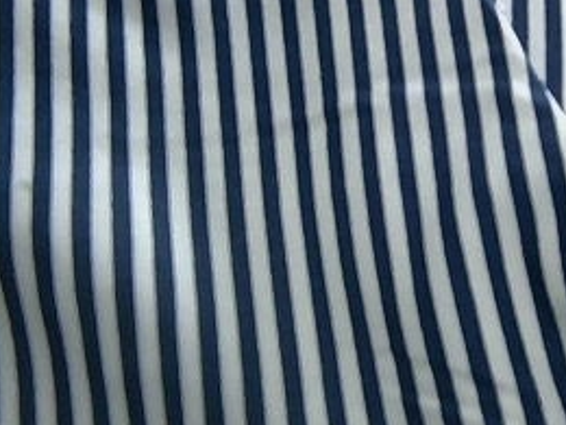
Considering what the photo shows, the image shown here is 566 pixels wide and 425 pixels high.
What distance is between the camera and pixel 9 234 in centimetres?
18.1

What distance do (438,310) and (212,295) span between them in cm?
3.9

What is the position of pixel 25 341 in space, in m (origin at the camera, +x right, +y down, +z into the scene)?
(-0.043, 0.021, 0.180)

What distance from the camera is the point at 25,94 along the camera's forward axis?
18.9 centimetres

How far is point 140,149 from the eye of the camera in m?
0.186

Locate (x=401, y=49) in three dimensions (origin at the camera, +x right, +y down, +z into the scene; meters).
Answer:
(0.022, -0.030, 0.185)

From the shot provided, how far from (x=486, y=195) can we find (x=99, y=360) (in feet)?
0.234

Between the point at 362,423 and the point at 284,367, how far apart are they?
0.053ft

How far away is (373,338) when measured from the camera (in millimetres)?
174

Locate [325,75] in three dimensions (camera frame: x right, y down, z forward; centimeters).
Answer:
(0.8, -2.5, 18.6)

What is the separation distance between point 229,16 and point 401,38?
33 millimetres

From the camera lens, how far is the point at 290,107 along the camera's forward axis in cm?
18.6

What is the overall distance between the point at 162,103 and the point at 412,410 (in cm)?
7.1

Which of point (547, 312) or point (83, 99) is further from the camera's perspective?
point (83, 99)

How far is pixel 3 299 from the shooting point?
0.595 feet

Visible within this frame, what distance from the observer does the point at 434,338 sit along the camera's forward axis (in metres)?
0.172

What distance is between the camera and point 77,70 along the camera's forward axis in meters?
0.190

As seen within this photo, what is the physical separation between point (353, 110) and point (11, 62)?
63mm

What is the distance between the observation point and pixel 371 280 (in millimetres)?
176
